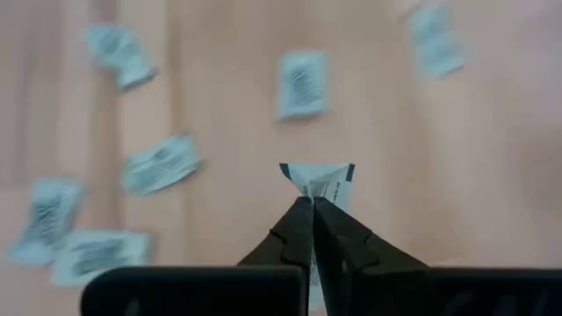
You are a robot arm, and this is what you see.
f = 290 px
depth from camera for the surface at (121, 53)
22.5 centimetres
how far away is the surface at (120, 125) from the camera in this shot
21.5 centimetres
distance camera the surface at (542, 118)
22.5 centimetres
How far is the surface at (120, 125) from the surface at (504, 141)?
29.6 centimetres
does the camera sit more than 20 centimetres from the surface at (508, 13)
yes
